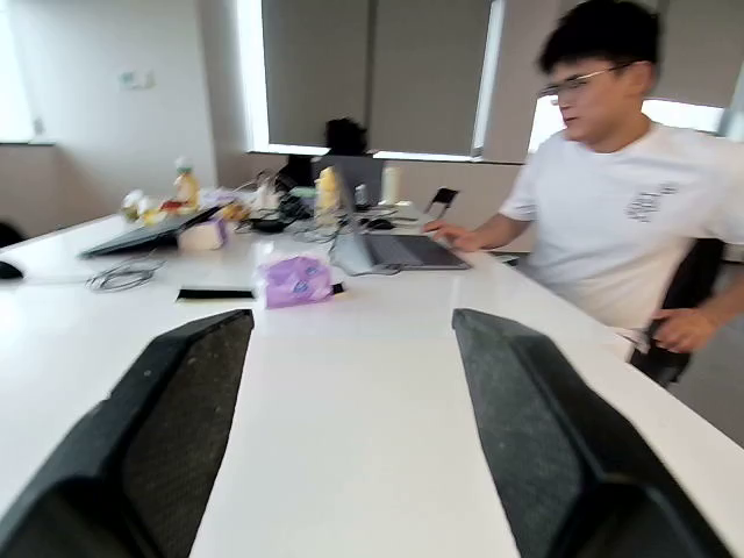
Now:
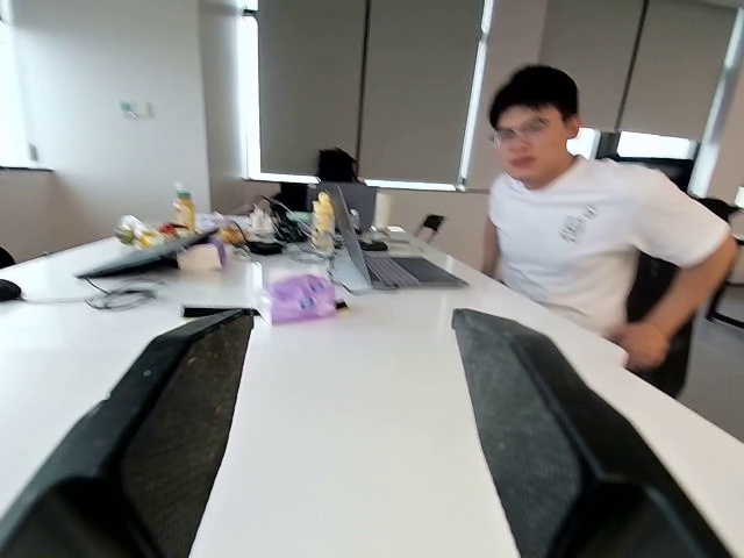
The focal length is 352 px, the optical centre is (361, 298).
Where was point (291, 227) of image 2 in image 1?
[293, 204]
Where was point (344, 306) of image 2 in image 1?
[341, 290]
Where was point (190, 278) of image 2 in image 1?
[190, 258]
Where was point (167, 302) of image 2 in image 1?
[167, 283]
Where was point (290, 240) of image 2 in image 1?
[292, 217]
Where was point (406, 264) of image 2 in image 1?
[409, 244]
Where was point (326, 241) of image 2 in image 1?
[328, 219]
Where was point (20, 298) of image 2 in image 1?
[21, 277]
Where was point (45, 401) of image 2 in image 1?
[39, 388]
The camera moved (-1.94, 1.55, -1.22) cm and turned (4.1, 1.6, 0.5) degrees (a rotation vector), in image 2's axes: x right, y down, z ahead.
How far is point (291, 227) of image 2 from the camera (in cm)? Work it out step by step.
Same point in image 1: (293, 204)
Lens distortion: small
With the camera's turn undone = (293, 204) rotated by (-4.1, -1.6, -0.5) degrees = (283, 231)
Disparity in x = 283 − 291 = -8 px, too small to triangulate
Depth ≈ 128.9 cm
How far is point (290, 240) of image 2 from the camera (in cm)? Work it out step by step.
Same point in image 1: (292, 217)
Lens distortion: small
With the camera's turn undone = (292, 217) rotated by (-4.1, -1.6, -0.5) degrees = (282, 243)
Disparity in x = 282 − 290 = -8 px, too small to triangulate
Depth ≈ 125.9 cm
